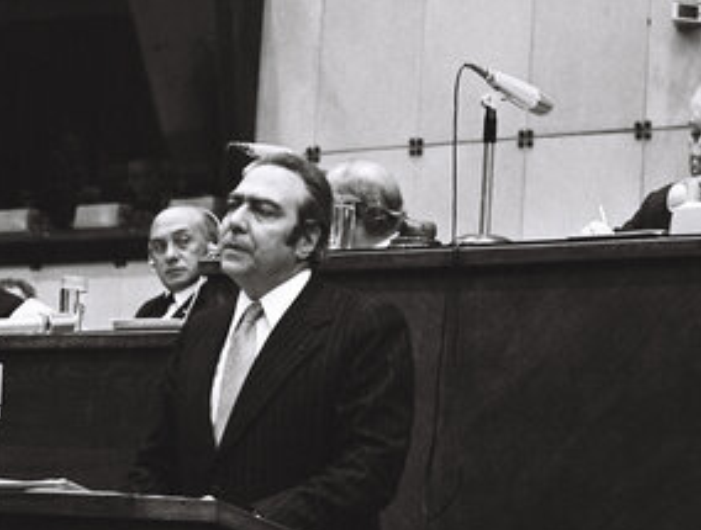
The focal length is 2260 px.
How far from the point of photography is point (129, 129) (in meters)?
8.12

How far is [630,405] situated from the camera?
164 inches

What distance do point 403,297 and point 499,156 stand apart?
9.44 ft

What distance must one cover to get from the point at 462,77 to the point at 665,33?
736mm

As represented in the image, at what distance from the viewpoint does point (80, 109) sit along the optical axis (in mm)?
8286

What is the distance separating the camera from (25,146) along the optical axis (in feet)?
27.6

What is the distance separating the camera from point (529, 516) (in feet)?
13.9

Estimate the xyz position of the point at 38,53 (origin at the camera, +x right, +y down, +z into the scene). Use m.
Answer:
(-1.15, -0.78, 8.45)

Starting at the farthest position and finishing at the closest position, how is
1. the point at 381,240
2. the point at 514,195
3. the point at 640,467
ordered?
the point at 514,195, the point at 381,240, the point at 640,467

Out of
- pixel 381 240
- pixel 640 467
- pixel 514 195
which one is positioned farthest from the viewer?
pixel 514 195

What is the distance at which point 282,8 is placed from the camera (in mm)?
7979

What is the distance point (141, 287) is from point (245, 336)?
3.44 meters

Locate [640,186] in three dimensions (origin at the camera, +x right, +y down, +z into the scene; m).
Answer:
(0.90, -0.25, 7.03)

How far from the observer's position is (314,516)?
4.05 m

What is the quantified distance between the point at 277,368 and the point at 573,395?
57 centimetres

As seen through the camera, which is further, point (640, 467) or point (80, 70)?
point (80, 70)

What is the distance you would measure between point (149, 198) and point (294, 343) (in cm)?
370

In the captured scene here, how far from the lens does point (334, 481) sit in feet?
13.4

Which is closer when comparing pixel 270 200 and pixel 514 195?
pixel 270 200

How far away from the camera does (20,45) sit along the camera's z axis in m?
8.49

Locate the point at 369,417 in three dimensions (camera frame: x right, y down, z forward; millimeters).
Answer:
(34, 283, 4179)

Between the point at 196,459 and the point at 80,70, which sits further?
the point at 80,70

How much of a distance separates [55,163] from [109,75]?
1.27 ft
